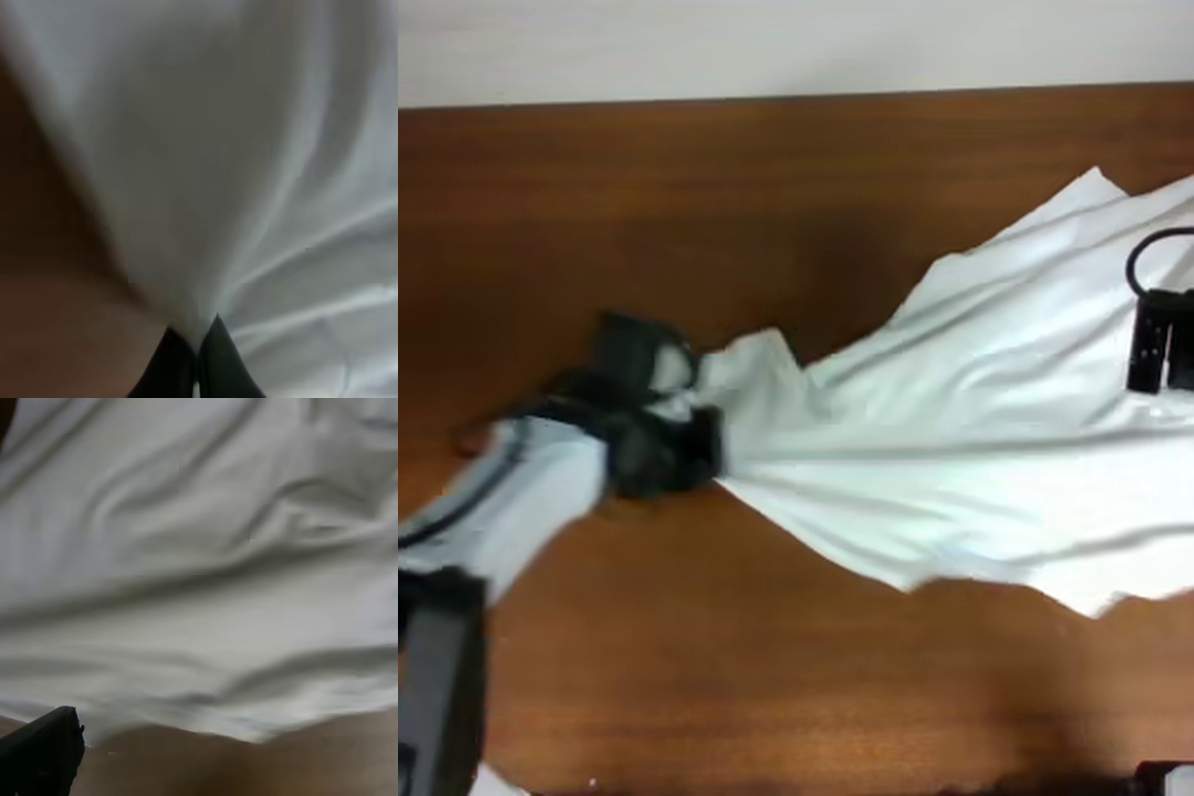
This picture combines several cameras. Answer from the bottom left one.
Input: How far is it, along the gripper's heading, from the fingertips to the white cloth @ (x=229, y=586)? Tell me briefly.
Output: Around 22.5 cm to go.
Input: Please say if the white cloth @ (x=229, y=586) is on the left or right of the tool. Tell me briefly.
Output: Left, no doubt.
